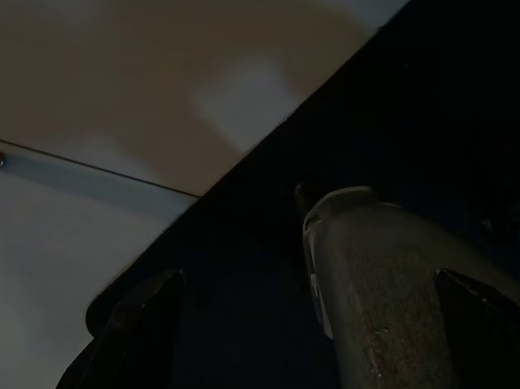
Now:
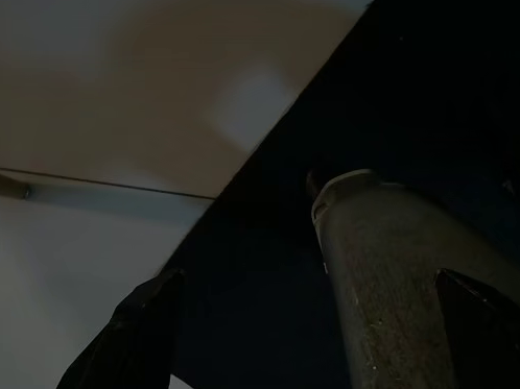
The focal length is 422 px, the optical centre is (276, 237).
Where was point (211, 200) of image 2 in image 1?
[195, 198]
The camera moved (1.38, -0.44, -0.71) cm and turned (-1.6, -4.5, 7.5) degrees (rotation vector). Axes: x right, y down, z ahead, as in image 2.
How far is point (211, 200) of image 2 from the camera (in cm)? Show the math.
Match in image 1: (195, 198)
Lens distortion: small
Without the rotation = (195, 198) rotated by (1.6, 4.5, -7.5) degrees = (224, 195)
Disparity in x = 224 - 211 = 13 px
Pixels from centre = 224 - 276 = -52 px
Depth = (focal length * move right - pixels from centre * move ahead) / disparity = (422 * 1.38 - (-52) * (-0.71)) / 13 = (582.36 - 36.92) / 13 = 545.44 / 13 = 42.0 cm
